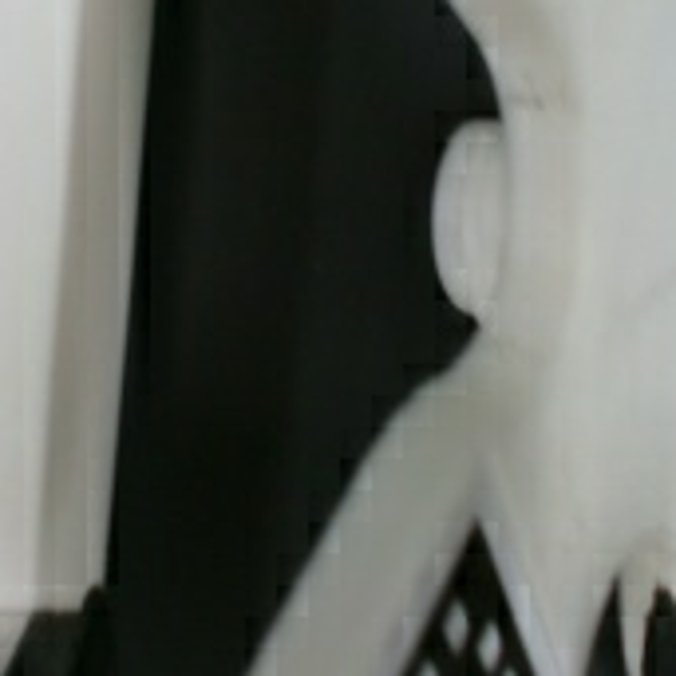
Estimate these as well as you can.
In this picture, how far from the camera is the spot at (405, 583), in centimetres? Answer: 6.3
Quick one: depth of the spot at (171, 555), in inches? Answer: 5.0
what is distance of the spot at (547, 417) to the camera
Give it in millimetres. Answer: 73
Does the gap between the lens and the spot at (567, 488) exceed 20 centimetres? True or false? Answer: False.
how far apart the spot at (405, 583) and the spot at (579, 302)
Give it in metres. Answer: 0.029
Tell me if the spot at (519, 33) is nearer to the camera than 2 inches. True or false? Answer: False.
